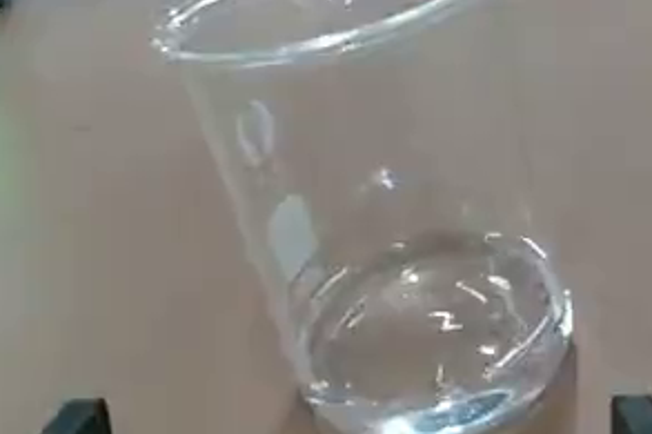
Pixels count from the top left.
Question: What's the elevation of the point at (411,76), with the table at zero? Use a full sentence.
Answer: The point at (411,76) is 7.5 centimeters above the table.

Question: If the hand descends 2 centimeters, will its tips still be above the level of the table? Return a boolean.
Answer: true

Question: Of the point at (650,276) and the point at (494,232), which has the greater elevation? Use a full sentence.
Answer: The one that's higher is the point at (494,232).

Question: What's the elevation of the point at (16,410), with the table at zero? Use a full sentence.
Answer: Measured up from the table, the point at (16,410) is at 0.0 centimeters.

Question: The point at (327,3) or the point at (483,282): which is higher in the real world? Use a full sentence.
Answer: The one that's higher is the point at (327,3).

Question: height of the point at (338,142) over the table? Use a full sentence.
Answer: Measured up from the table, the point at (338,142) is at 6.6 centimeters.

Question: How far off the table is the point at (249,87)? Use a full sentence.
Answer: Relative to the table, the height of the point at (249,87) is 8.4 centimeters.

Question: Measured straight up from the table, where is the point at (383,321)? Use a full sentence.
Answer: Measured up from the table, the point at (383,321) is at 1.7 centimeters.

